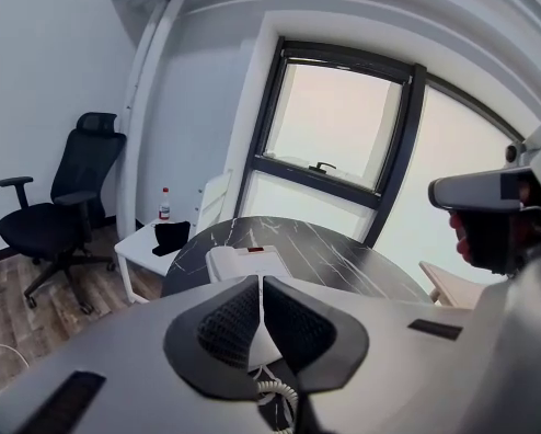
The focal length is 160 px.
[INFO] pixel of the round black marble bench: (352, 260)
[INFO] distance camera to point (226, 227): 56cm
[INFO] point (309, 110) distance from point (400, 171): 70cm
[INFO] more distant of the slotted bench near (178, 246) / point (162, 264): Not found
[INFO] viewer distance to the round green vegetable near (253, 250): Not in view
